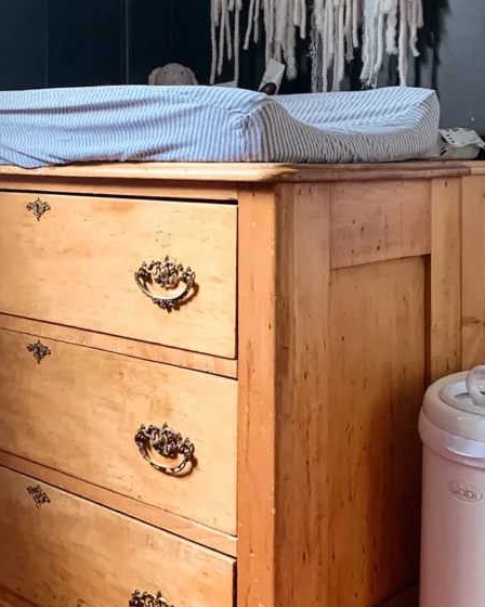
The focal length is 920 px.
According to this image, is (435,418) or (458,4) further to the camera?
(458,4)

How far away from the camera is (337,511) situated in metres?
1.20

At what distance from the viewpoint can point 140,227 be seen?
1.21 metres

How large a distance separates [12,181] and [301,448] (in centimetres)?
64

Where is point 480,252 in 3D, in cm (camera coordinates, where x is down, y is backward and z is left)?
(-8, -143, -37)

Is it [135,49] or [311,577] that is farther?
[135,49]

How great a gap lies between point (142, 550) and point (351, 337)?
406 millimetres

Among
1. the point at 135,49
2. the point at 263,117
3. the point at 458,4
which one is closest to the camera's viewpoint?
the point at 263,117

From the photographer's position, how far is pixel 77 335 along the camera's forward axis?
1.33 metres

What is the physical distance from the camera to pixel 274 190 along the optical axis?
1.04 metres

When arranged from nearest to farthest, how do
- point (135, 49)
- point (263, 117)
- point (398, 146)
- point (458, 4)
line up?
point (263, 117) → point (398, 146) → point (458, 4) → point (135, 49)

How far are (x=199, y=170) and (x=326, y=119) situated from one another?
17.0 inches

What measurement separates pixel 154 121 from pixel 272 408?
1.27 ft

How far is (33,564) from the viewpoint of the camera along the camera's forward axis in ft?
4.75

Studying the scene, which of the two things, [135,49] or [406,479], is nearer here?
[406,479]

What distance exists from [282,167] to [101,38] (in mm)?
1156

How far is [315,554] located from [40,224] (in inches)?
24.2

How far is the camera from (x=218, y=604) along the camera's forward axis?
3.83 feet

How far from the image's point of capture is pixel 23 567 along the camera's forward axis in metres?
1.47

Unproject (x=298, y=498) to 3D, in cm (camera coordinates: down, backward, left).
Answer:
(23, -111, -7)

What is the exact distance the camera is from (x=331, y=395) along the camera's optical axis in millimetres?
1166

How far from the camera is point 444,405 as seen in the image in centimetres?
114

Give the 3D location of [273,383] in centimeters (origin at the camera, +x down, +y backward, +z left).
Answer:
(9, -107, -4)
